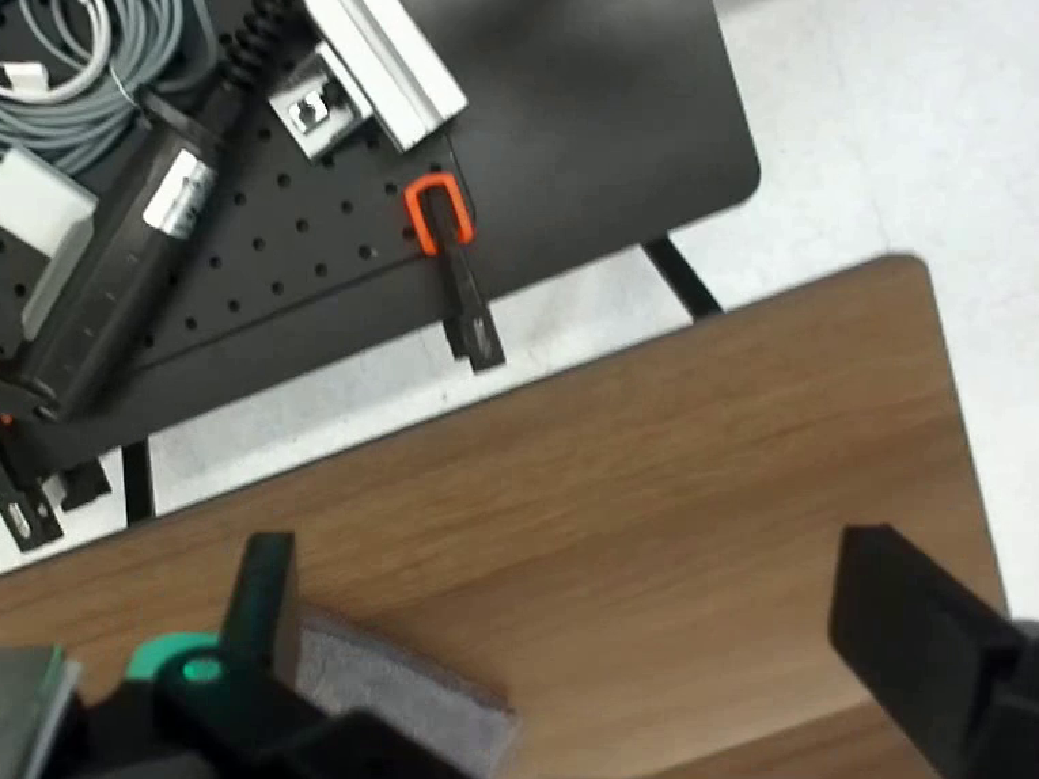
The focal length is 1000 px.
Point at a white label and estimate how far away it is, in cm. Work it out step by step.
Pixel: (182, 193)
Opposite edges: (161, 231), (202, 161)
Apparent span = √((202 − 161)² + (231 − 161)²) = 81 px
Physical span ≈ 4.0 cm
Distance = focal length × physical span / apparent span = 1000 × 4.0 / 81 = 49.4 cm
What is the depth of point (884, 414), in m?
0.596
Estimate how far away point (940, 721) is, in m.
0.132
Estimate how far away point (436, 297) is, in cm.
54.6
